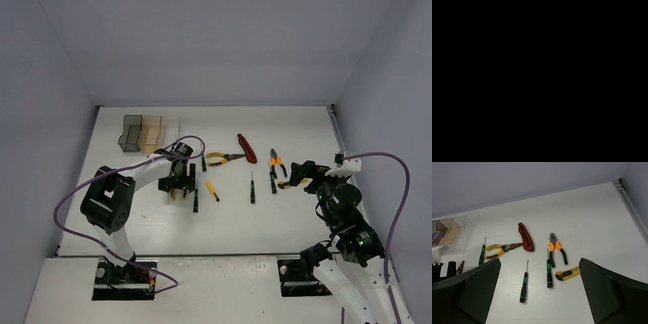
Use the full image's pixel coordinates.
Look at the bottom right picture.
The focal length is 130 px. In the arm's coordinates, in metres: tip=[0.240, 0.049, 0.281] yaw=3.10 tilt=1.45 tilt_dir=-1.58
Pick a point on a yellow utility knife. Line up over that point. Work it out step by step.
Yellow utility knife: pixel (568, 273)
Where the gripper would land: (563, 304)
Error right in the image: about 0.026 m
Error up in the image: about 0.084 m
Image right, in the arm's axes = (cos(yaw), sin(yaw)) = (cos(3.10), sin(3.10)) = (-0.999, 0.042)
Image up, in the arm's axes = (-sin(yaw), cos(yaw)) = (-0.042, -0.999)
Move = error right * image right + error up * image up = 0.026 * (-0.999, 0.042) + 0.084 * (-0.042, -0.999) = (-0.030, -0.083) m
Goal = tip + move = (0.240, 0.049) + (-0.030, -0.083) = (0.210, -0.034) m
Distance to move = sqrt((-0.030)^2 + (-0.083)^2) = 0.088 m
Lined up before the move (within 0.02 m)? 0.088 >= 0.02, so no
